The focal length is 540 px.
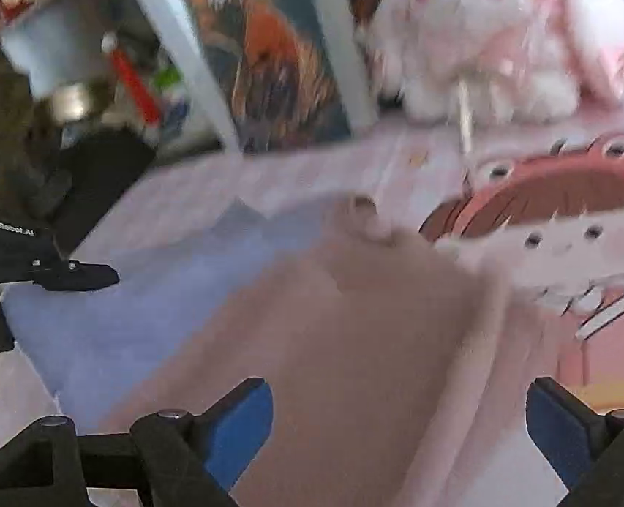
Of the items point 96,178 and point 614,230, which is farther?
point 96,178

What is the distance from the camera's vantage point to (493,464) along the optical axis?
22.7 centimetres

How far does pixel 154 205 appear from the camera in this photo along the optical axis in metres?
0.650

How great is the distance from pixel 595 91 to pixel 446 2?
0.437ft

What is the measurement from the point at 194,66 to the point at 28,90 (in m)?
0.299

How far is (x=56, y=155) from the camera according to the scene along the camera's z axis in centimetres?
70.9

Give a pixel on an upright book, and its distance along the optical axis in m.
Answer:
(268, 48), 0.515 m

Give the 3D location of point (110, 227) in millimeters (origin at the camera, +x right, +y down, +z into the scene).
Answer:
(-261, -34, 674)

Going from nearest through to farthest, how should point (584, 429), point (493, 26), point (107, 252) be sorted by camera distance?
point (584, 429)
point (493, 26)
point (107, 252)

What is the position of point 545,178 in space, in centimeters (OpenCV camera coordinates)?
(16.3, -5.4, 35.9)

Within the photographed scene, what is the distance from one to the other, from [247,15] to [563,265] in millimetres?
386

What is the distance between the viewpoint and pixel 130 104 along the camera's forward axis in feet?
2.634

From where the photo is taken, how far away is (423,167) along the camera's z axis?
1.437 feet

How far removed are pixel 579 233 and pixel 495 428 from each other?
143 millimetres

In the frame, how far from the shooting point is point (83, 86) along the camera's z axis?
76.7 centimetres

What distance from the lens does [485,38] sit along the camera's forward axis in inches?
14.74

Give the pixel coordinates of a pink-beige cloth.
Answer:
[371,341]

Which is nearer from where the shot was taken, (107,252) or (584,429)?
(584,429)

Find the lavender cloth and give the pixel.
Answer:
[137, 304]

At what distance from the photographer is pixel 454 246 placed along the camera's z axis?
0.354 meters
